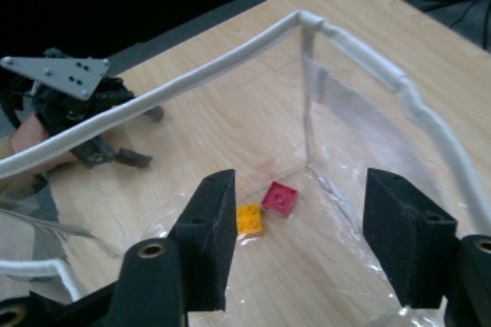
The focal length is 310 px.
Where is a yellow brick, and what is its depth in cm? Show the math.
Position in the image: (248, 219)
Edges: (249, 205), (249, 236)
Span in the image = 236 - 205 = 31 px
True span ≈ 3.3 cm
Distance = focal length * true span / span in the image = 310 * 3.3 / 31 = 33.0 cm
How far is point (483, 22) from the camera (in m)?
1.395
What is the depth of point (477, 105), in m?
0.387
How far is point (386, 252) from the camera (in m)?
0.087
